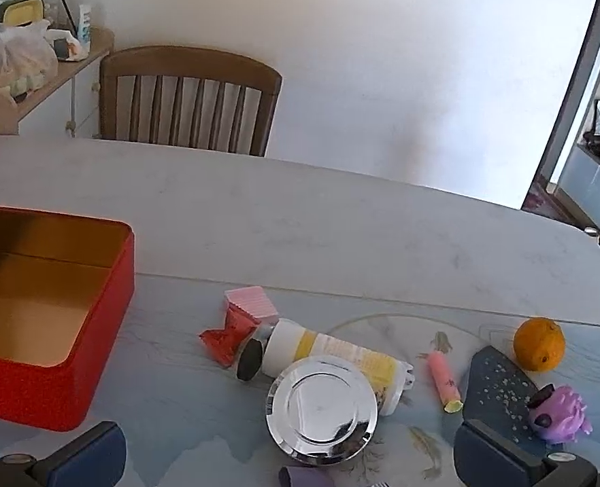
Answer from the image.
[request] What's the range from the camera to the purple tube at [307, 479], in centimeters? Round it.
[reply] ~31 cm
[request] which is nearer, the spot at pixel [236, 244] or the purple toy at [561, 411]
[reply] The purple toy at [561, 411]
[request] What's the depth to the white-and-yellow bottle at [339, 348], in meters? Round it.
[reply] ~0.37 m
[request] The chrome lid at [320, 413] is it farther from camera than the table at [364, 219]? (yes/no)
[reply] No
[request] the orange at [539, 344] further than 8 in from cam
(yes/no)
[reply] Yes
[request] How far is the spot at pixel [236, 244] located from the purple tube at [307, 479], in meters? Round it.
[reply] ~0.29 m
